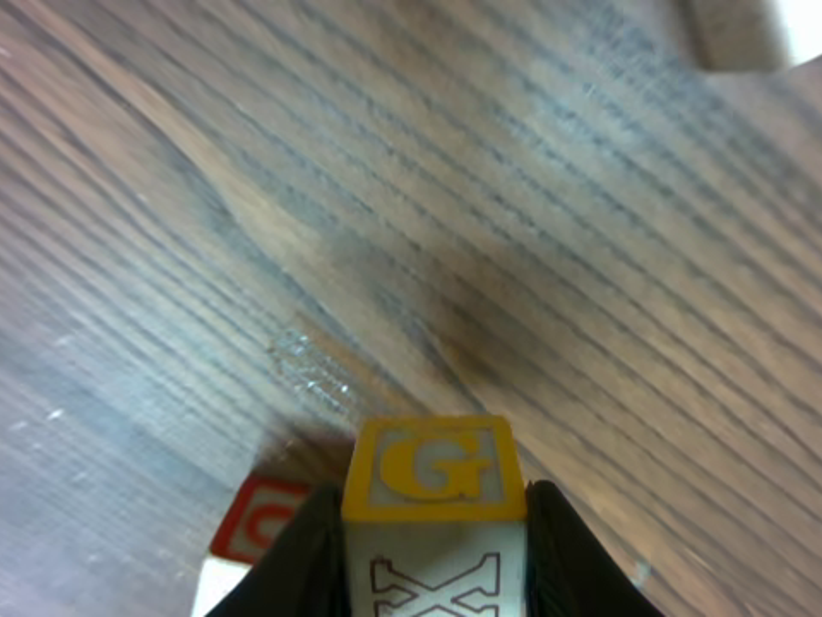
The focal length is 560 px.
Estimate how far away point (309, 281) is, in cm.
13.3
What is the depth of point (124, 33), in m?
0.113
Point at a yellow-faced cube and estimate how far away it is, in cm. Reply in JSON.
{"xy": [434, 508], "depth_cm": 8.4}
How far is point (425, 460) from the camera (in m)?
0.094
